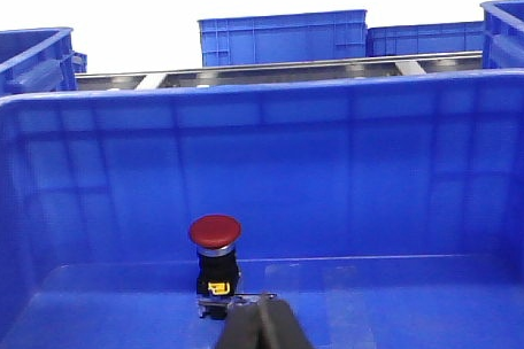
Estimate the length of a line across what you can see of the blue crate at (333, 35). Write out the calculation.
Real span ≈ 42.4 cm
Edge pixels: (201, 43), (365, 33)
Span in pixels = √((365 − 201)² + (43 − 33)²) = 164 px
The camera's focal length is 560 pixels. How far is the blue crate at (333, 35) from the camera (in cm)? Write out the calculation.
Depth = focal length × real span / span in pixels = 560 × 42.4 / 164 = 144.8 cm
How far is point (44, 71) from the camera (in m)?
0.655
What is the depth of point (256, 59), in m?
1.486
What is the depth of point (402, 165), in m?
0.459
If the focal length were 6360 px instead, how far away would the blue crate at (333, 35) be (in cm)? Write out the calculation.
Depth = focal length × real span / span in pixels = 6360 × 42.4 / 164 = 1644.3 cm
